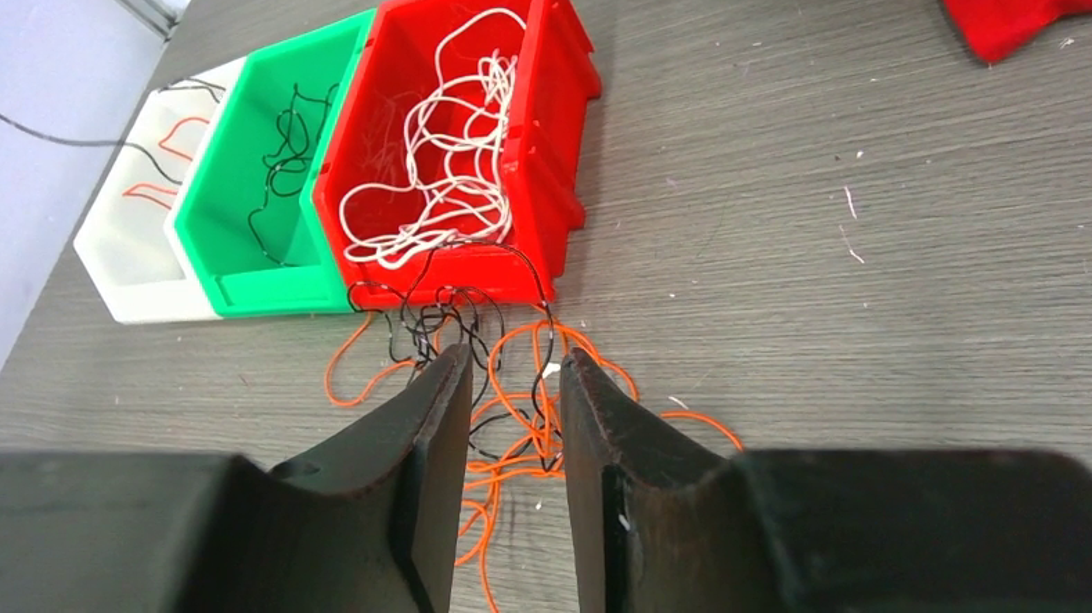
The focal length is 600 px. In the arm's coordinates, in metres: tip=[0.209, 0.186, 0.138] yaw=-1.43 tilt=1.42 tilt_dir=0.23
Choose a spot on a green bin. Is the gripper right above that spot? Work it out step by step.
Green bin: at (248, 229)
Spot straight below the gripper: (664, 467)
Gap right in the picture ~ -0.248 m
Gap up in the picture ~ 0.175 m
Picture right, in the arm's axes = (cos(yaw), sin(yaw)) = (cos(-1.43), sin(-1.43)) = (0.140, -0.990)
Picture up, in the arm's axes = (-sin(yaw), cos(yaw)) = (0.990, 0.140)
Move = gap right * picture right + gap up * picture up = -0.248 * (0.140, -0.990) + 0.175 * (0.990, 0.140) = (0.139, 0.270) m
Target = tip + move = (0.209, 0.186) + (0.139, 0.270) = (0.348, 0.456) m
Distance to move = sqrt(0.139**2 + 0.270**2) = 0.304 m
Lined up (within 0.02 m)? 0.304 >= 0.02, so no
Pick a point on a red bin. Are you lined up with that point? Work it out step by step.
Red bin: at (420, 17)
Spot straight below the gripper: (664, 467)
Gap right in the picture ~ -0.092 m
Gap up in the picture ~ 0.254 m
Picture right, in the arm's axes = (cos(yaw), sin(yaw)) = (cos(-1.43), sin(-1.43)) = (0.140, -0.990)
Picture up, in the arm's axes = (-sin(yaw), cos(yaw)) = (0.990, 0.140)
Move = gap right * picture right + gap up * picture up = -0.092 * (0.140, -0.990) + 0.254 * (0.990, 0.140) = (0.239, 0.127) m
Target = tip + move = (0.209, 0.186) + (0.239, 0.127) = (0.448, 0.313) m
Distance to move = sqrt(0.239**2 + 0.127**2) = 0.271 m
Lined up (within 0.02 m)? 0.271 >= 0.02, so no
